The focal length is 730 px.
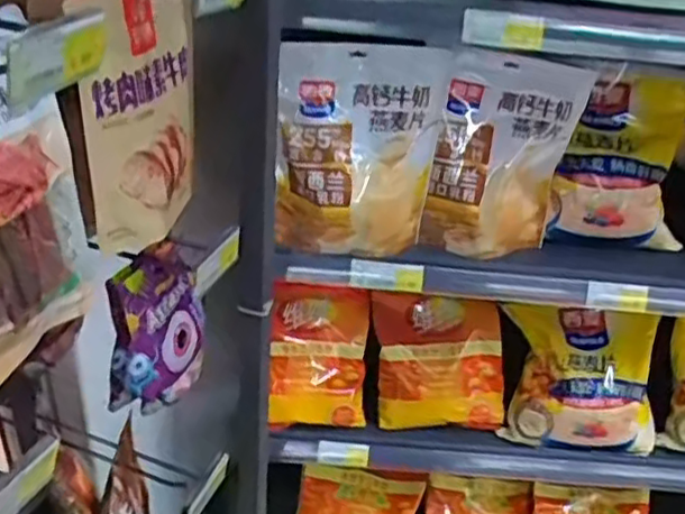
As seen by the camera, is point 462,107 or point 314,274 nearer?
point 462,107

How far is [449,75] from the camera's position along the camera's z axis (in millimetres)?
907

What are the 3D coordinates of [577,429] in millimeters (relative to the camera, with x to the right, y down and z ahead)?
(387, 284, 1209)

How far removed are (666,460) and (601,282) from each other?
42.4cm

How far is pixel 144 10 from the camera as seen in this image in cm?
62.0

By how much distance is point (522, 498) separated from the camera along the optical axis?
141.1 centimetres

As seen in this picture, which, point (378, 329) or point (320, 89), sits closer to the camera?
point (320, 89)

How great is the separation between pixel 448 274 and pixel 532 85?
1.031 ft

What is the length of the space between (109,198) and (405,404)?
72.5cm

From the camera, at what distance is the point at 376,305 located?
1.222m

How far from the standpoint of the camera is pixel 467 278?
1012mm

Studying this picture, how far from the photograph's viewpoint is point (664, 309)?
1.048 metres

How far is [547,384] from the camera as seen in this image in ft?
3.975

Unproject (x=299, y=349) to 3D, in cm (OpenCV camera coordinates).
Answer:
(-7.1, 15.3, 121.3)

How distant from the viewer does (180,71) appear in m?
0.690

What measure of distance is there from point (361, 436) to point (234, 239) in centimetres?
58.4

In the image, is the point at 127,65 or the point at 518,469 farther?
the point at 518,469

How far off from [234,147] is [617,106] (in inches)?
25.07

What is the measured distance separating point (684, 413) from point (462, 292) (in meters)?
0.506

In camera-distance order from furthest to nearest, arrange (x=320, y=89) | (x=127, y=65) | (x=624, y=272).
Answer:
1. (x=624, y=272)
2. (x=320, y=89)
3. (x=127, y=65)

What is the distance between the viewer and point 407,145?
0.959 metres

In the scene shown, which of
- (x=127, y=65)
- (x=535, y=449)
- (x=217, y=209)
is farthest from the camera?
(x=535, y=449)

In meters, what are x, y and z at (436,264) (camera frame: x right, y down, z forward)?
(0.129, 0.010, 1.008)
